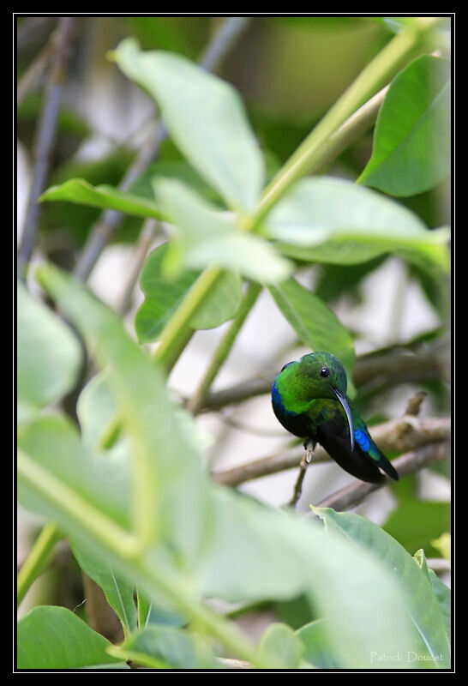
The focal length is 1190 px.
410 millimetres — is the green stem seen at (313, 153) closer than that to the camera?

yes

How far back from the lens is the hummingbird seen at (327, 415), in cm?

49 centimetres

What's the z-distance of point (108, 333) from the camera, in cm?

29 centimetres

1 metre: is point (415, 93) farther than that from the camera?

no

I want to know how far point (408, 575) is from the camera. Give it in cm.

39 centimetres

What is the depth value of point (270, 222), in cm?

31 centimetres

